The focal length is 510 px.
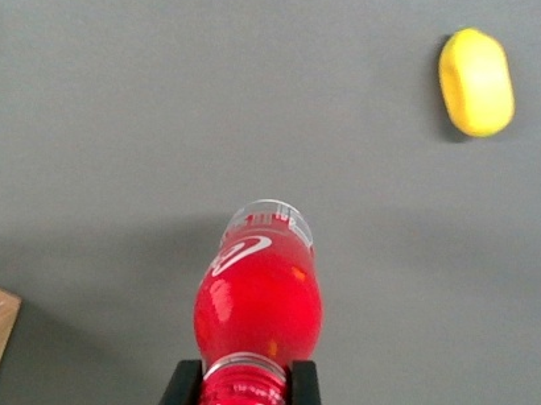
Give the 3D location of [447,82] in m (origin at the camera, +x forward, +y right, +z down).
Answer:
(0.414, 0.144, -0.097)

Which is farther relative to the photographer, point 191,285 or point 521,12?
point 191,285

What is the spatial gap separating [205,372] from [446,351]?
0.409m

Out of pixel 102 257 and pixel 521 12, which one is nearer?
pixel 521 12

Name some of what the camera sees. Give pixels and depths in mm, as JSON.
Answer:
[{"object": "red bottle", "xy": [254, 300], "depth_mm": 174}]

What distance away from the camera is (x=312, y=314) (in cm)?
18.4

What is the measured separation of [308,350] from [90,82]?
34.2 centimetres

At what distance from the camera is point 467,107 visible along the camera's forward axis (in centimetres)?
39.5

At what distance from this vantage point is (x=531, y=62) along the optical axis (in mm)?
427

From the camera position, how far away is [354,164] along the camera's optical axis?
450 mm

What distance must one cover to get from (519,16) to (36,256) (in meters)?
0.473

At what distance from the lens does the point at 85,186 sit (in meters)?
0.455

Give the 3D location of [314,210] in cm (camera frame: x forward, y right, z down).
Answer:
(46.1, 4.0, 0.7)

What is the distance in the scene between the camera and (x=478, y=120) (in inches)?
15.59

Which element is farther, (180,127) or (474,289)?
(474,289)

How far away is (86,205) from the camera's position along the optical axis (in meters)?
0.460

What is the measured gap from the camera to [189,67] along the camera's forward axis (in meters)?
0.429

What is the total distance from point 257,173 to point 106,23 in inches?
6.96
